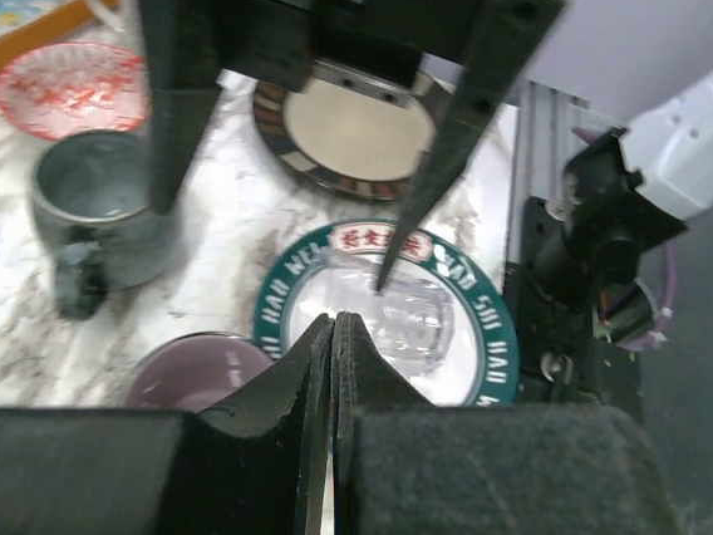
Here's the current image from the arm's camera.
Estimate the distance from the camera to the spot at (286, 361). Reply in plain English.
I'd estimate 103 millimetres.
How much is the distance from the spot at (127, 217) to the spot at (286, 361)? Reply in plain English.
About 238 millimetres.
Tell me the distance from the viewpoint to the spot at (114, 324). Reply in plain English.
I'd estimate 350 millimetres.
